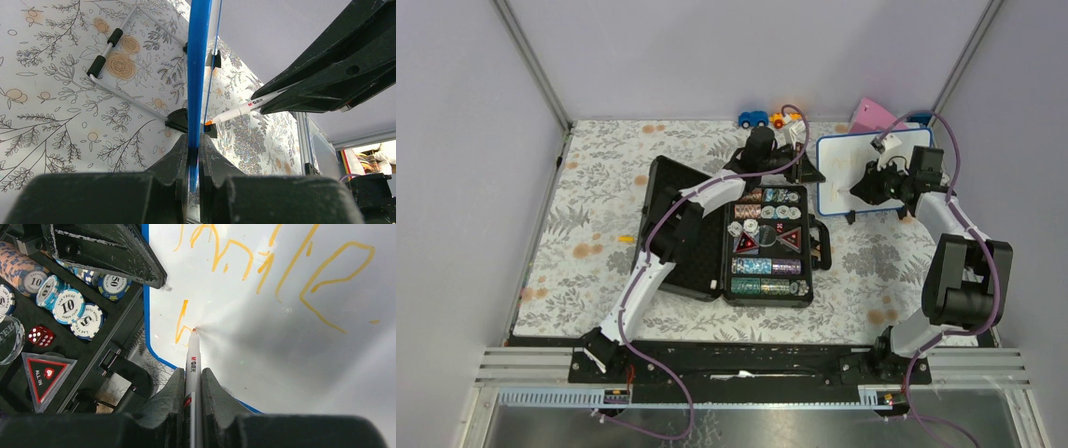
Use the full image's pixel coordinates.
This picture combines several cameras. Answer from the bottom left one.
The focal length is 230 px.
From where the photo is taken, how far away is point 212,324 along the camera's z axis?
182 millimetres

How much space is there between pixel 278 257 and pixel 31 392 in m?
0.274

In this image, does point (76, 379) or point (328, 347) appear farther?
point (76, 379)

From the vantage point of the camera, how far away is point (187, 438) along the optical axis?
9.5cm

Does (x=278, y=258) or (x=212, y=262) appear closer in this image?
(x=278, y=258)

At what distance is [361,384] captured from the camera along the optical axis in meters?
0.148

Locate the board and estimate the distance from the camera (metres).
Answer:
(287, 353), 0.163 metres

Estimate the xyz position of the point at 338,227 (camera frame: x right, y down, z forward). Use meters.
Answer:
(0.064, -0.050, 0.109)

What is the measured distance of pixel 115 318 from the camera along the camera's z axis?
24.2cm

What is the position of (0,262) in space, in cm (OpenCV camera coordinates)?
(-22.5, -8.3, 26.3)

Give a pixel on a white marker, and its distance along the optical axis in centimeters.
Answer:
(192, 369), 14.3 centimeters

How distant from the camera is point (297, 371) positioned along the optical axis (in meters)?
0.167

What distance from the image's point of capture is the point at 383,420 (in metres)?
0.155

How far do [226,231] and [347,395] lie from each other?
133 mm

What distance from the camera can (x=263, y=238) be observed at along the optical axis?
0.127 meters

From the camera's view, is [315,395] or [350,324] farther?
[315,395]

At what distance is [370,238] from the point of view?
0.106m

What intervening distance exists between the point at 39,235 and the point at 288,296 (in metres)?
0.173

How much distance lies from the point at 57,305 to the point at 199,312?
17.6 cm
